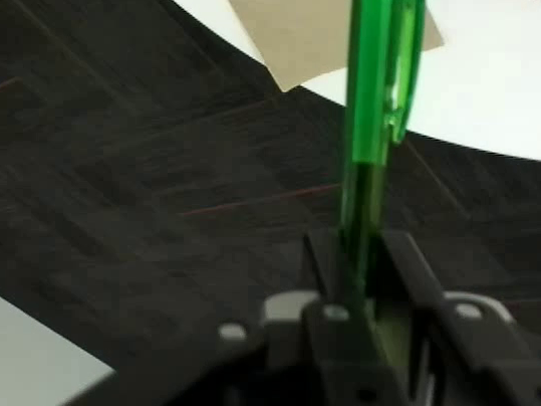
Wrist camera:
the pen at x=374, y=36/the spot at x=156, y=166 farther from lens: spot at x=156, y=166
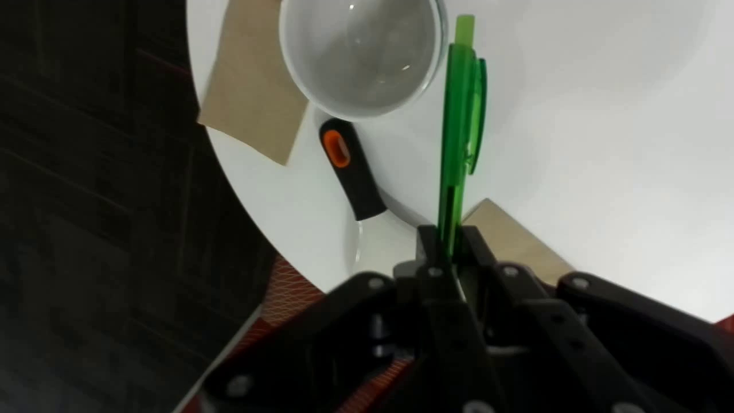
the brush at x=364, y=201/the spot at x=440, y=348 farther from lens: brush at x=364, y=201
